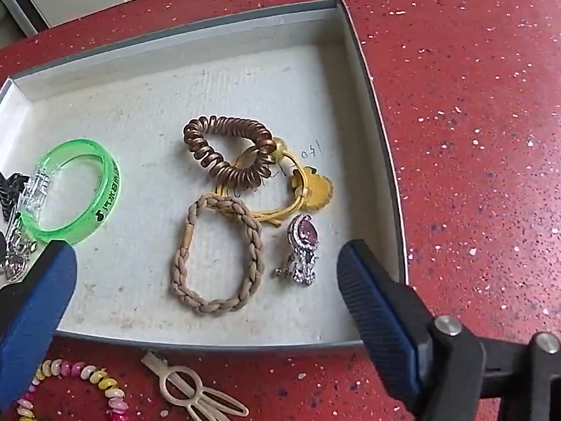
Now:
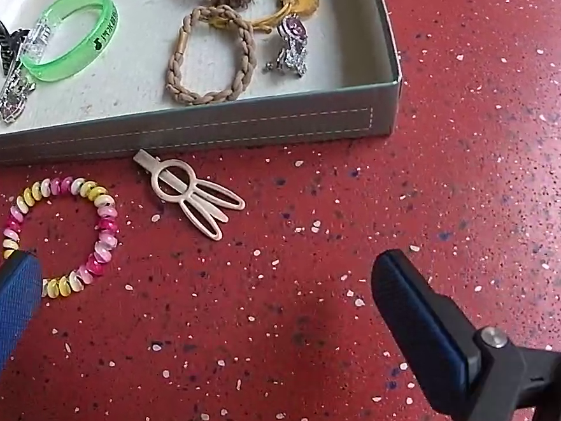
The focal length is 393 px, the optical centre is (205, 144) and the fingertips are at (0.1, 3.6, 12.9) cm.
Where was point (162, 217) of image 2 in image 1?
[170, 413]
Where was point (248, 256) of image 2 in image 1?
out of view
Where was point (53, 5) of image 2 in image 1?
[51, 152]
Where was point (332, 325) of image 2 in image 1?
out of view
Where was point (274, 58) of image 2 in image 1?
[282, 264]
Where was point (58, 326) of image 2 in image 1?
out of view
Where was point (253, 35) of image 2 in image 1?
[261, 233]
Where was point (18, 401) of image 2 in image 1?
out of view
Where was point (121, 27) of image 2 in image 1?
[123, 193]
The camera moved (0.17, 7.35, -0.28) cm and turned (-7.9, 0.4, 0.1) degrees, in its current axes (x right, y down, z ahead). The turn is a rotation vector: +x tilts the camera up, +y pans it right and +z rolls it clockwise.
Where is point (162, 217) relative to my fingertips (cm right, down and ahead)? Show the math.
Match in image 1: (170, 413)
Lens distortion: too large to triangulate
Depth ≈ 17.3 cm
Right of the camera = (x - centre x) * depth / focal length = (162 - 205) * 17.3 / 393 = -1.9 cm
Down from the camera = (y - centre y) * depth / focal length = (217 - 144) * 17.3 / 393 = 3.2 cm
From the fingertips = (right, down, depth) - fingertips = (-1.9, 3.2, 17.3) - (0.1, 3.6, 12.9) = (-2.0, -0.4, 4.4) cm
Between the fingers? no
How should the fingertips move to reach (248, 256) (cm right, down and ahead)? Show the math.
Match in image 1: out of view, so can't triangulate
Depth ≈ 15.2 cm
Right of the camera ≈ 1.7 cm
Down from the camera ≈ 4.5 cm
From the fingertips = (right, down, depth) - fingertips = (1.7, 4.5, 15.2) - (0.1, 3.6, 12.9) = (1.6, 0.9, 2.3) cm
Between the fingers? no
